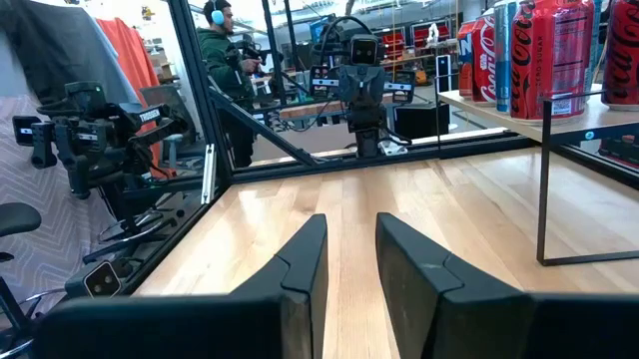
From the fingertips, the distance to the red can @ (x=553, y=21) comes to 32.1cm.
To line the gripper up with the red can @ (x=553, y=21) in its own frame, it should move 20.3cm right and 8.8cm up.
